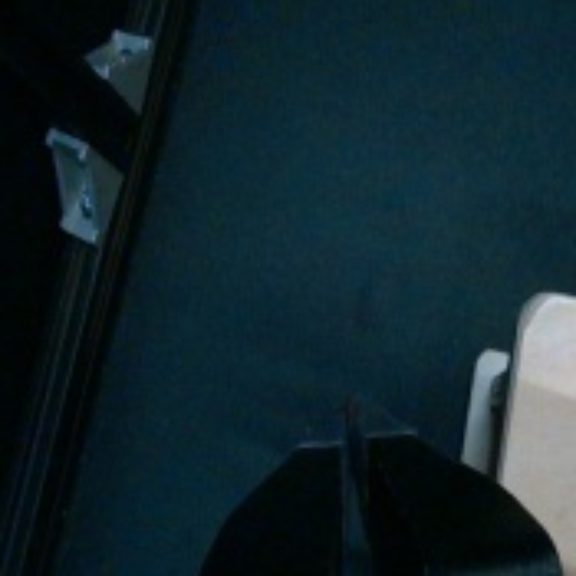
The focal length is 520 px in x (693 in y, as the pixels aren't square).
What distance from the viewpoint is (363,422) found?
0.407 ft

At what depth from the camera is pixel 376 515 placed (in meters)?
0.108

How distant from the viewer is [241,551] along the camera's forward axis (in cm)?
7.7

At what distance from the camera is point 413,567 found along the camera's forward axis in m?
0.077

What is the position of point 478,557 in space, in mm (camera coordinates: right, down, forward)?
(27, 29, 69)

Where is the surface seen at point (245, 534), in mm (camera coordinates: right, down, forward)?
(-7, 29, 81)

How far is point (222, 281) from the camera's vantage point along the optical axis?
0.855 ft

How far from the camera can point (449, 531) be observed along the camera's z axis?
7.5 cm

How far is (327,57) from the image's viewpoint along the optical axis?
264 millimetres

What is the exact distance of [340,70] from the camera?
0.859 ft

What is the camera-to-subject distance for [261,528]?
0.083 m
